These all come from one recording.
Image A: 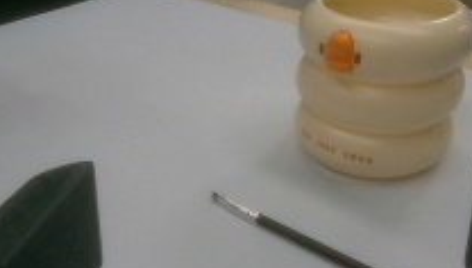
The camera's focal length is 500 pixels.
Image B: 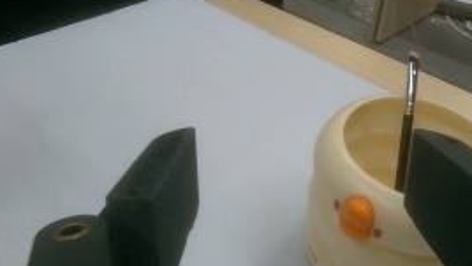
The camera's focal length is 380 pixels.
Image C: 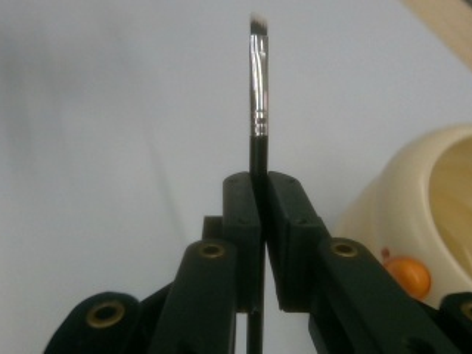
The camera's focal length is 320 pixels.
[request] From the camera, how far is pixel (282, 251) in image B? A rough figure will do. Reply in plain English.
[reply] About 26 cm.
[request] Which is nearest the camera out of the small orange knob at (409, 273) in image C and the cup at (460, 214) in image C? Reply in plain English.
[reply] It looks like the small orange knob is nearer.
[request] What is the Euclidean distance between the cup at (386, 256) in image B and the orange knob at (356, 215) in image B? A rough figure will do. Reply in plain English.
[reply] They're about 3 cm apart.
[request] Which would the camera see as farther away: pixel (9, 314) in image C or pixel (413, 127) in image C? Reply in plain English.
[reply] I'd go with pixel (413, 127) in image C.
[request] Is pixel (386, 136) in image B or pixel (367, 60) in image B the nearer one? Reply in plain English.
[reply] I'd say pixel (386, 136) in image B.
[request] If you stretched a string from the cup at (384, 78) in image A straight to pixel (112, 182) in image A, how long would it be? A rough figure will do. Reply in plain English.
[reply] My estimate is 18 cm.
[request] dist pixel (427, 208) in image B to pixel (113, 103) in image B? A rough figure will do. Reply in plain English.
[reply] ~35 cm
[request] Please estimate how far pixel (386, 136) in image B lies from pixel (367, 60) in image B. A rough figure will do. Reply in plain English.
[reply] Around 26 cm.
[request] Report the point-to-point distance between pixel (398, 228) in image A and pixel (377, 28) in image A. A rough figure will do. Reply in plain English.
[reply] About 11 cm apart.
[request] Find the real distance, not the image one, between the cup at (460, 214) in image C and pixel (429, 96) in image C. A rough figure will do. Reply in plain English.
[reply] Straight line: 13 cm.
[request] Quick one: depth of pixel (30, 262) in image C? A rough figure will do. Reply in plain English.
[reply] Looks like 20 cm.
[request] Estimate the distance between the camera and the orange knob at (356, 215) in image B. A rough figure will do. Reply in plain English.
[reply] 17 cm from the camera.
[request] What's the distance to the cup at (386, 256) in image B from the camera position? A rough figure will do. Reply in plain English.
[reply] 18 cm.
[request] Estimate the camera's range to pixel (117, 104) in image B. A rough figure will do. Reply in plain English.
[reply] The depth is 39 cm.
